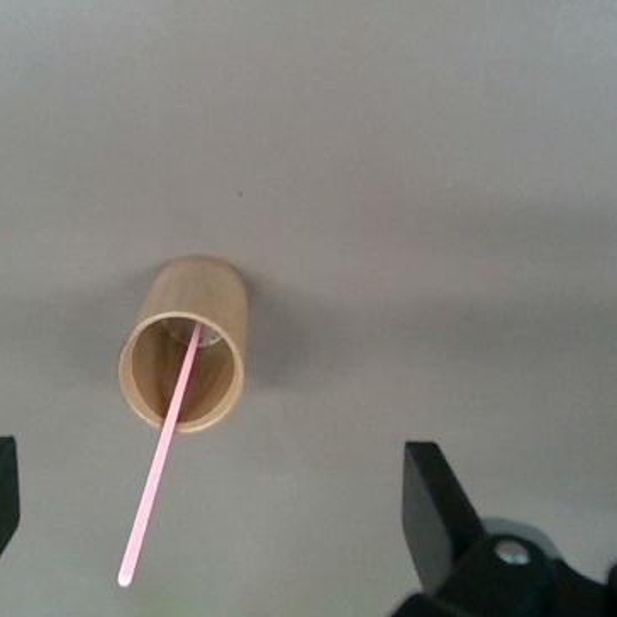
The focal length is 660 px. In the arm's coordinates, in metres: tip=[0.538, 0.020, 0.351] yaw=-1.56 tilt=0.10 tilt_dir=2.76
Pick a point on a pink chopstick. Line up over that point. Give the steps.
Pink chopstick: pixel (138, 536)
Spot straight below the gripper: (258, 200)
Error right in the picture ≈ -0.061 m
Error up in the picture ≈ -0.148 m
Picture right, in the arm's axes = (cos(yaw), sin(yaw)) = (cos(-1.56), sin(-1.56)) = (0.011, -1.000)
Picture up, in the arm's axes = (-sin(yaw), cos(yaw)) = (1.000, 0.011)
Move = error right · picture right + error up · picture up = -0.061 · (0.011, -1.000) + (-0.148) · (1.000, 0.011) = (-0.149, 0.059) m
Target = tip + move = (0.538, 0.020) + (-0.149, 0.059) = (0.389, 0.079) m
Distance to move = √((-0.149)² + 0.059²) = 0.160 m
Lined up before the move (within 0.02 m)? 0.160 ≥ 0.02, so no
